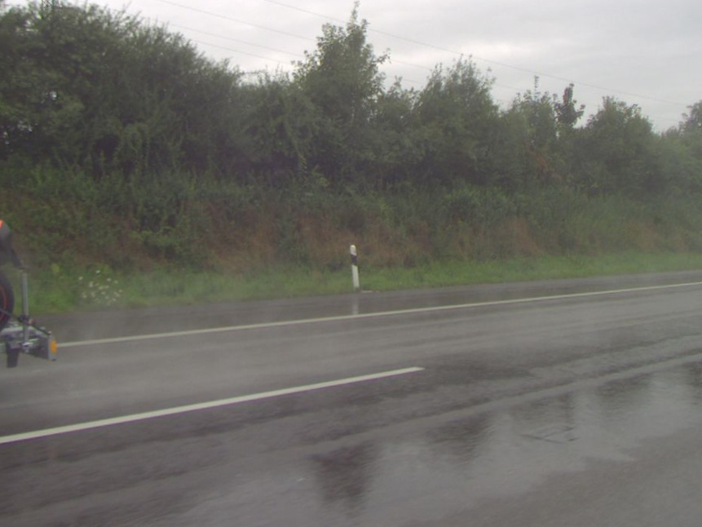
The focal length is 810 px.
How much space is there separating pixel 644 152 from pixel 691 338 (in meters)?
36.5

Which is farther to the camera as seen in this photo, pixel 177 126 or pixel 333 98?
pixel 333 98

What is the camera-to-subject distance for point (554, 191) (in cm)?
3618

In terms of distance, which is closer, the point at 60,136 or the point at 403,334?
the point at 403,334

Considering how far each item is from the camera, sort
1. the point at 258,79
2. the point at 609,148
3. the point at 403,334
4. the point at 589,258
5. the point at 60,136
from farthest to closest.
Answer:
1. the point at 609,148
2. the point at 589,258
3. the point at 258,79
4. the point at 60,136
5. the point at 403,334

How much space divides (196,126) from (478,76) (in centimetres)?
1417

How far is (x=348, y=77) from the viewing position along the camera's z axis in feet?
92.3

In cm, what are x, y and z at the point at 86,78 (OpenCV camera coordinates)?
(-685, -458, 2008)

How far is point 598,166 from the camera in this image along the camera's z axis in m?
42.5

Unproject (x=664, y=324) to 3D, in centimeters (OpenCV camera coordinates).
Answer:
(451, 83, 1248)

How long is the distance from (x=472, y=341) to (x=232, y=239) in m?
12.6

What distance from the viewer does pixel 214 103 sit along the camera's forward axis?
2490 cm

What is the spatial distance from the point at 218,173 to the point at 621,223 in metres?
19.3

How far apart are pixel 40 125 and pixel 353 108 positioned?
451 inches

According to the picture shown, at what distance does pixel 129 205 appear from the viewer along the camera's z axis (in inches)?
802

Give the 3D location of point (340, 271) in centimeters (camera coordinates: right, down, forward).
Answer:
(-34, 20, 2274)

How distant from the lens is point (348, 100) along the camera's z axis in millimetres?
28318

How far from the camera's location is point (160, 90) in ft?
74.5

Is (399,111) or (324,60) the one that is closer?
(324,60)

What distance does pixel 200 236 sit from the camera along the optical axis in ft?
69.6

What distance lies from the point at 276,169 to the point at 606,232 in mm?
14962

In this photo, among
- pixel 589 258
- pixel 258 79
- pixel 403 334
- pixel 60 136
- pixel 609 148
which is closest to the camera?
pixel 403 334

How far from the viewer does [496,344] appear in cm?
1011
